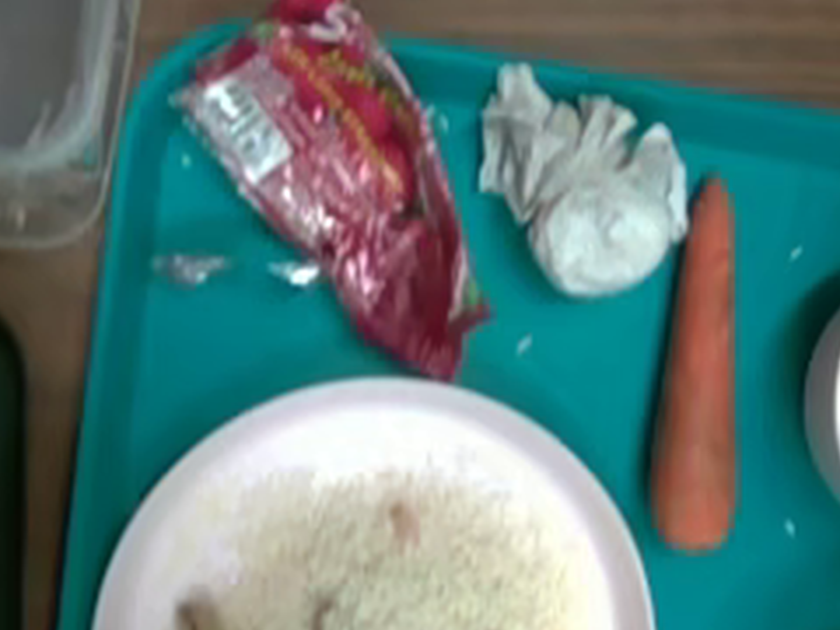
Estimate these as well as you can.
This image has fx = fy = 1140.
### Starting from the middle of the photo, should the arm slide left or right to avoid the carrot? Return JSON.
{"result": "left"}

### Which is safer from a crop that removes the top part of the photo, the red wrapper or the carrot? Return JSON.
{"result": "the carrot"}

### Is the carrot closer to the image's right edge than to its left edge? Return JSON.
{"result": "yes"}

